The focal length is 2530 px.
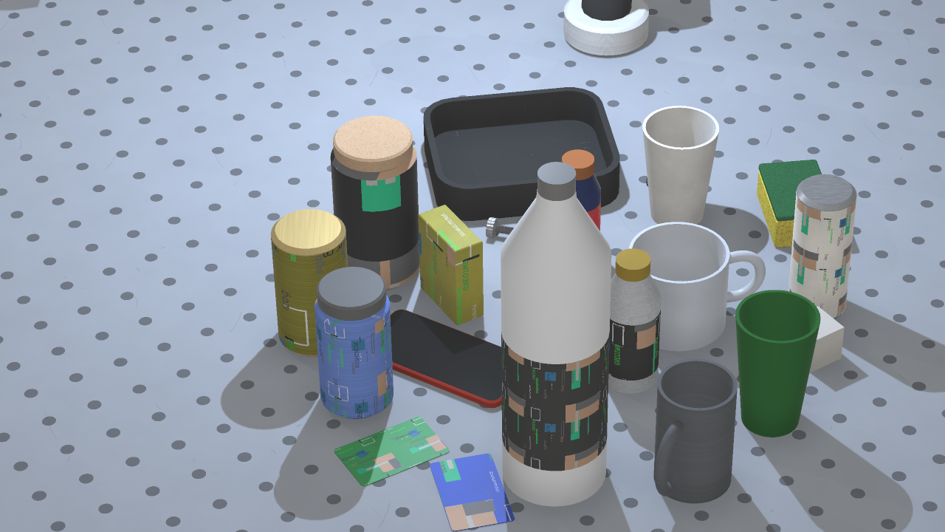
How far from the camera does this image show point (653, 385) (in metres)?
2.24

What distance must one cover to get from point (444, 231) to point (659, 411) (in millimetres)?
303

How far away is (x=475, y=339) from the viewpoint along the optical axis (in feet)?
7.48

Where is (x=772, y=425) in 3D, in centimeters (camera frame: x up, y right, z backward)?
(-13.7, 25.7, -217.3)

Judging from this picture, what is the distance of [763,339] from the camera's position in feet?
6.92

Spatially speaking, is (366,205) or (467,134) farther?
(467,134)

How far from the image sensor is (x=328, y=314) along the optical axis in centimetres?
214.1

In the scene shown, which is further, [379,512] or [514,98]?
[514,98]

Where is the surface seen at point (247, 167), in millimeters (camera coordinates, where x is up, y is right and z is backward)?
(98, -223, -2509)

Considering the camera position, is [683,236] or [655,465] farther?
[683,236]

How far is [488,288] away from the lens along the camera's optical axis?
2.35 meters

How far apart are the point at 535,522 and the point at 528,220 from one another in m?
0.28

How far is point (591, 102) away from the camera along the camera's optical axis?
253.3 centimetres

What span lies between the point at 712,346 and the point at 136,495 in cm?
53.4

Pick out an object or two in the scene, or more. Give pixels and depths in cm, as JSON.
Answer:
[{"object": "bolt", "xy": [496, 228], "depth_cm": 240.5}, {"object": "tray", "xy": [511, 147], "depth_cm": 252.5}]

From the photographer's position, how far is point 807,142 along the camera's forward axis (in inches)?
99.62

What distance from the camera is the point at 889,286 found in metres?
2.35

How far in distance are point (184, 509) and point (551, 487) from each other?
0.31 meters
